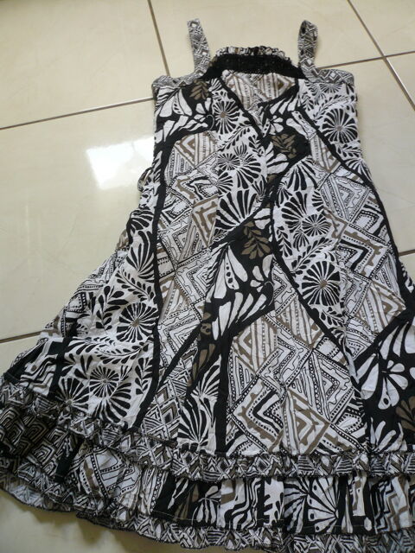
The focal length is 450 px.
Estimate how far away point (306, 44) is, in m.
0.943
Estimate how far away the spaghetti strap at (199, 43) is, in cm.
96.9
